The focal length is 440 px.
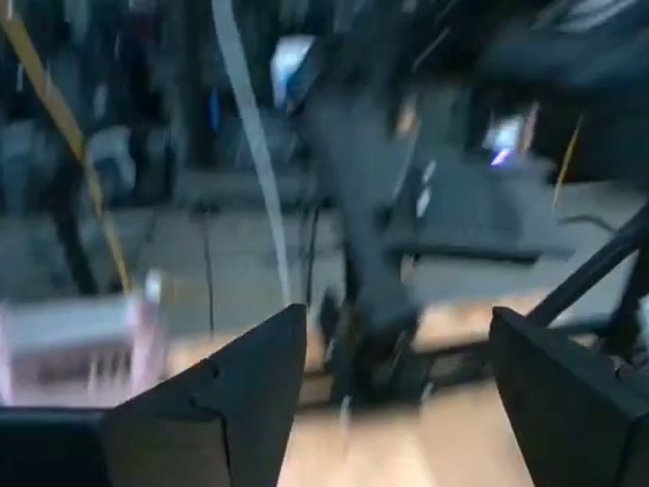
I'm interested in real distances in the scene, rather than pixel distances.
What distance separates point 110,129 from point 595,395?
277.4 cm

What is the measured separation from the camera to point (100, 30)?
245.7cm

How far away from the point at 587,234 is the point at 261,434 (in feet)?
10.12

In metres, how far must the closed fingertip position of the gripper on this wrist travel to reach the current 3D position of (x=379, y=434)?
0.45

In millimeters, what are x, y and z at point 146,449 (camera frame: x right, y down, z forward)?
(-17, 19, 42)

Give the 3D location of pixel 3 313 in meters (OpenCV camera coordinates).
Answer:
(-0.241, 0.053, 0.345)

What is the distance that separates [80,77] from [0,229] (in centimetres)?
123.7

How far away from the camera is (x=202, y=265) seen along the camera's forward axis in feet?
8.07

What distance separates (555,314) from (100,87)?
2606mm

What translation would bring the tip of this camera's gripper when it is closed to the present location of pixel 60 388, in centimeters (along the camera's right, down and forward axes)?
(-22.0, 9.2, 23.9)

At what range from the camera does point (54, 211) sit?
1.87 meters

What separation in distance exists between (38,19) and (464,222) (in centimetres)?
266.5

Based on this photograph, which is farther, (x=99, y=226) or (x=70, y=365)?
(x=99, y=226)

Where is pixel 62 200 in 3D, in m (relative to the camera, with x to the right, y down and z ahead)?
(-1.075, -0.176, 1.878)

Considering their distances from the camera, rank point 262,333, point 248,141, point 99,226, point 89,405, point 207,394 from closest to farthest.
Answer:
point 207,394 → point 262,333 → point 89,405 → point 248,141 → point 99,226

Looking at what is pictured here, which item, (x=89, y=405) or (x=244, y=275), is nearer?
(x=89, y=405)

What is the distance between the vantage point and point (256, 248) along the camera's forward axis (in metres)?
2.62

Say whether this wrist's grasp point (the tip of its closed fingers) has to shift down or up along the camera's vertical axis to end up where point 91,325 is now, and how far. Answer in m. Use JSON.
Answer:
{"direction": "down", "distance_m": 0.044}

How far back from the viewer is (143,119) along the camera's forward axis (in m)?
2.68

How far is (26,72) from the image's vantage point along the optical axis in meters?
2.52

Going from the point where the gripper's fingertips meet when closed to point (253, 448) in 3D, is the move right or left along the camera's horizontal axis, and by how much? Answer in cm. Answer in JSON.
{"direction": "left", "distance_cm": 2.9}

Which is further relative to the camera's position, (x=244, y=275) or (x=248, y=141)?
(x=244, y=275)

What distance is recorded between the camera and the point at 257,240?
2.71 meters

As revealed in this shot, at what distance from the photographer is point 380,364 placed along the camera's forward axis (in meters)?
0.54

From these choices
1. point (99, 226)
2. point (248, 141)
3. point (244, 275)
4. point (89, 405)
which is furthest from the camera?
point (99, 226)

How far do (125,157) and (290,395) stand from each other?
2756 millimetres

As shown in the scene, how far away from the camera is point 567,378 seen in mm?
69
